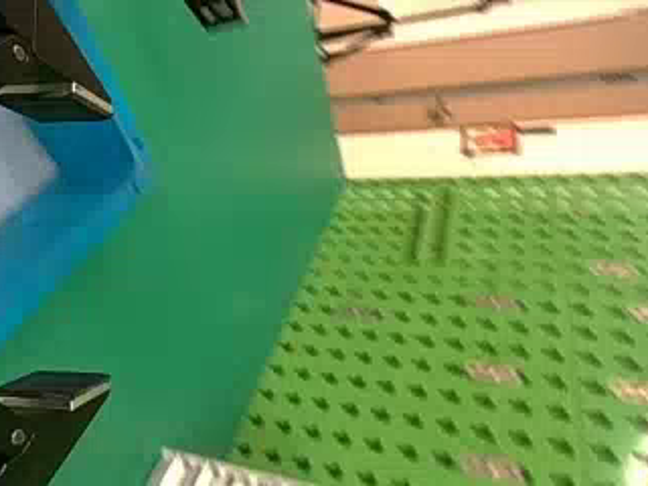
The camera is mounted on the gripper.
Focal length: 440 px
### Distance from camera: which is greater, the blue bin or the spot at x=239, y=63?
the spot at x=239, y=63

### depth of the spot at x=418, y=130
~69.3 inches

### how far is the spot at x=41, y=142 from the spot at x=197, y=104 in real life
~10.3 inches

